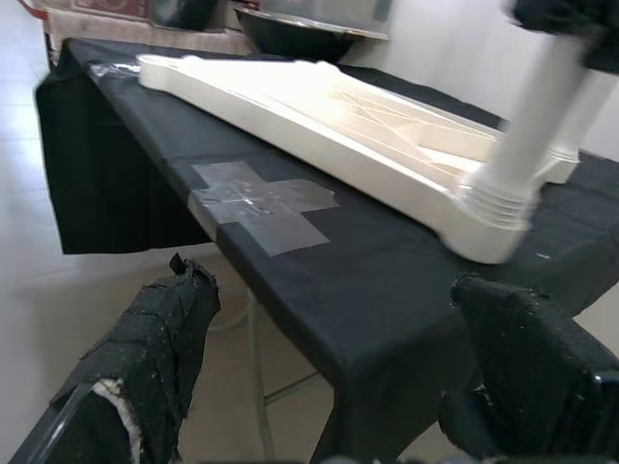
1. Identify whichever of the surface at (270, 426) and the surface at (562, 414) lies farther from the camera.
the surface at (270, 426)
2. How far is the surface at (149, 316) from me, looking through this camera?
7.6 centimeters
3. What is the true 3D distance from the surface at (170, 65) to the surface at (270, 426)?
67.4 centimeters
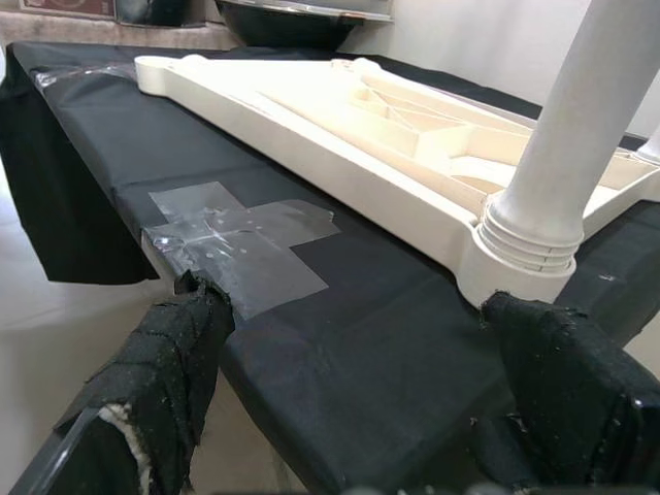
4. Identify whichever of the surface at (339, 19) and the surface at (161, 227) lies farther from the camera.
the surface at (339, 19)
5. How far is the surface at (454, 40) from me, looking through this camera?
88.0 centimeters
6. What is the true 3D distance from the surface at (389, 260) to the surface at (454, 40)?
80.0 centimeters
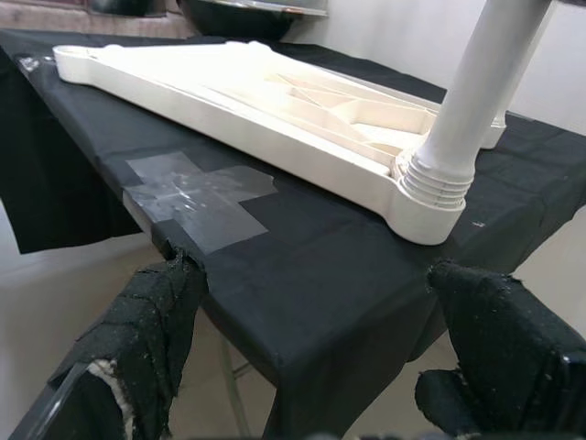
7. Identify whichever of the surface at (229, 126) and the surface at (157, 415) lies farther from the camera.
the surface at (229, 126)
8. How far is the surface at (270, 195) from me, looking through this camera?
31.2 centimeters
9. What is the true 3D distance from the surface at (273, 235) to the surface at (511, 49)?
18.6 centimeters
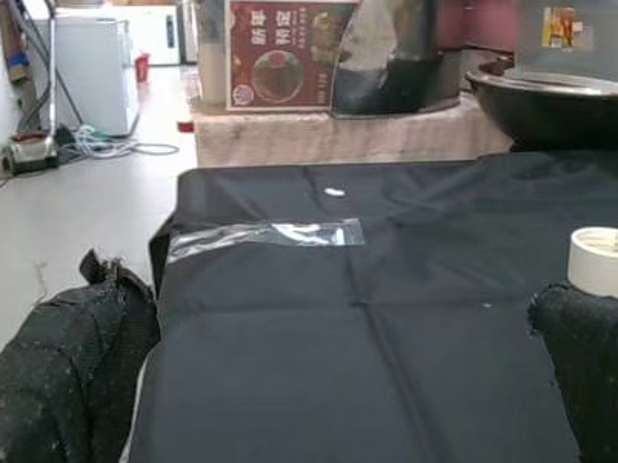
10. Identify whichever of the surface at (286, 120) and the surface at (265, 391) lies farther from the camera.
the surface at (286, 120)
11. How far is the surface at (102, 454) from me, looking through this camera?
8.0 centimeters
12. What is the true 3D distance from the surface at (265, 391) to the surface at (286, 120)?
68.2 centimeters
